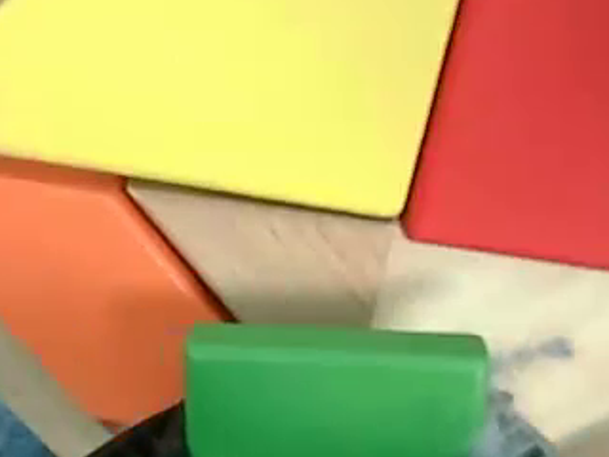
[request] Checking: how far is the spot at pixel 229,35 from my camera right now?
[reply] Depth: 10.3cm.
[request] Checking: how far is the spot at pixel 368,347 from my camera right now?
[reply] Depth: 10.3cm.
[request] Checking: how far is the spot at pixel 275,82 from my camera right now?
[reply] Depth: 10.5cm.
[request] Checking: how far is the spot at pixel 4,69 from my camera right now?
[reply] Depth: 10.4cm.
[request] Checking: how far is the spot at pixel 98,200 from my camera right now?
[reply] Depth: 11.1cm.
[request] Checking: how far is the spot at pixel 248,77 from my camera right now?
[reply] Depth: 10.5cm.
